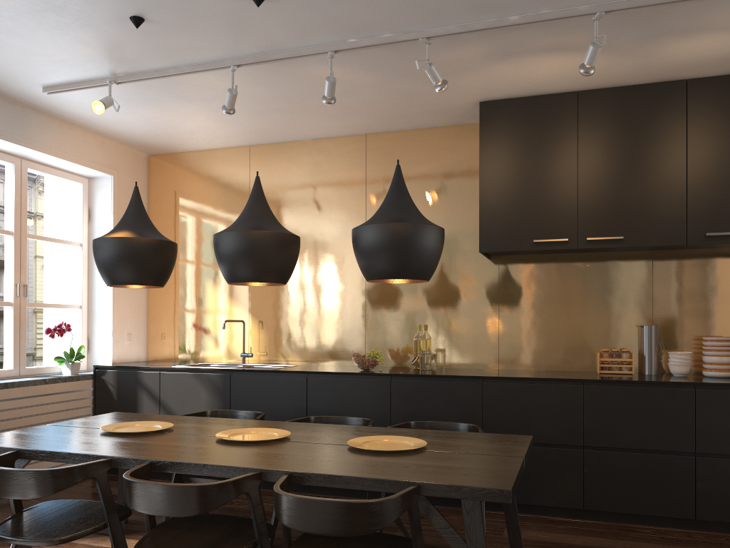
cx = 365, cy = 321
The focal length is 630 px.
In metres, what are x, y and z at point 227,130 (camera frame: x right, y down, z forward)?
(-1.11, -1.54, 5.10)

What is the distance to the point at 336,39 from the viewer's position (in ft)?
11.4

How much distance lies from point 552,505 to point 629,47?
9.07 ft

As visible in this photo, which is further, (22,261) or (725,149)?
(22,261)

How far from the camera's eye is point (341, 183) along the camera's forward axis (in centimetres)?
523

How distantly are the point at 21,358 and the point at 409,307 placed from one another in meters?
3.00

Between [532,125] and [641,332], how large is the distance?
5.27 ft

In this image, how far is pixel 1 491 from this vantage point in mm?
2400

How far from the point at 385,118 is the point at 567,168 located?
4.68 ft

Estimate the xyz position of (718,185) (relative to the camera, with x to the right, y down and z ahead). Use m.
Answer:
(2.20, -0.85, 3.92)

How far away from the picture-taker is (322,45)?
3541mm

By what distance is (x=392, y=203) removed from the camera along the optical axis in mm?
2721

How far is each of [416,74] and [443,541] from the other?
2816 mm

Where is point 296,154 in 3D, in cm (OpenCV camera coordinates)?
(-58, -142, 536)

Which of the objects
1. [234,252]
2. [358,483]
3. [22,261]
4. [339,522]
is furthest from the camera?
[22,261]

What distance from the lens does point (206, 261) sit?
18.5 ft

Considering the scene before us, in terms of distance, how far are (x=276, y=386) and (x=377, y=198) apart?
5.68 ft

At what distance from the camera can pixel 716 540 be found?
3592 millimetres

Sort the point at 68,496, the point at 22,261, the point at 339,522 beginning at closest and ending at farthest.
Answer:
the point at 339,522 < the point at 68,496 < the point at 22,261

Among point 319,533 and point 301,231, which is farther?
point 301,231

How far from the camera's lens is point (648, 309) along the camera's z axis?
176 inches

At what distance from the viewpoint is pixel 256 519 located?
7.66 feet

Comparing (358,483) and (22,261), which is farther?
(22,261)
